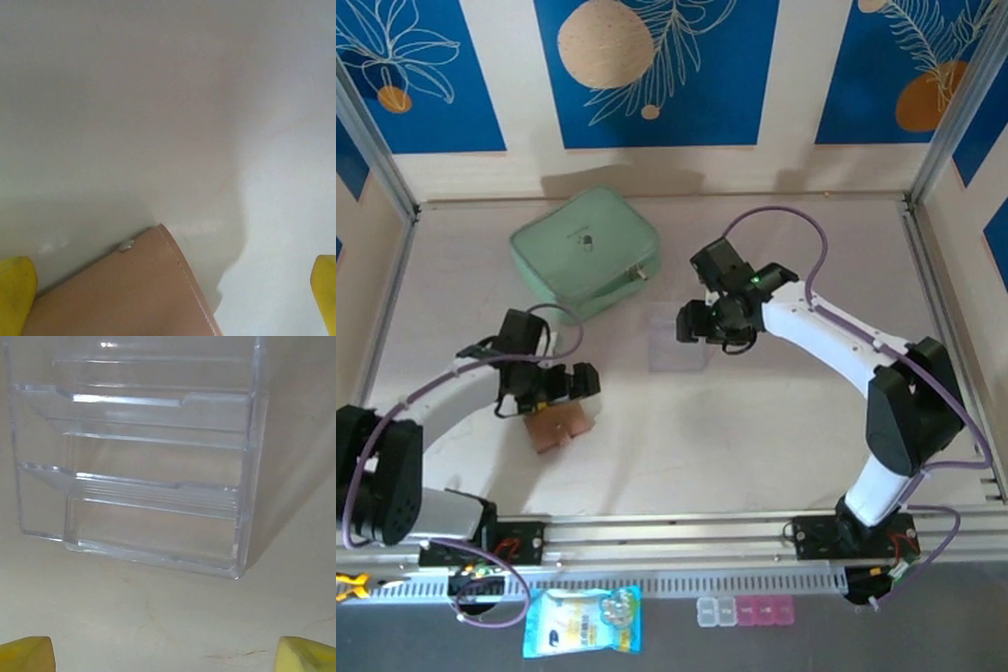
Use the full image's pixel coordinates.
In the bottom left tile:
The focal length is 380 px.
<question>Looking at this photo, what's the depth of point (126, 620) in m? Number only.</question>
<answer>0.219</answer>
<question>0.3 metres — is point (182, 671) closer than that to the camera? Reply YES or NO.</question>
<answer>YES</answer>
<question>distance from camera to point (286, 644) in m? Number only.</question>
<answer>0.085</answer>
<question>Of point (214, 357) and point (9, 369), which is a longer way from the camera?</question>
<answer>point (9, 369)</answer>
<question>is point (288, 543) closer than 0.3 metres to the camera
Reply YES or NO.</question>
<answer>YES</answer>
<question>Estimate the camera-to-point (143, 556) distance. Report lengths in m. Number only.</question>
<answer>0.212</answer>
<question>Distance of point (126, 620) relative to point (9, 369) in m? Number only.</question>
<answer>0.163</answer>
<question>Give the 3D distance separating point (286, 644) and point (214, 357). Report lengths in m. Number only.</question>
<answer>0.150</answer>
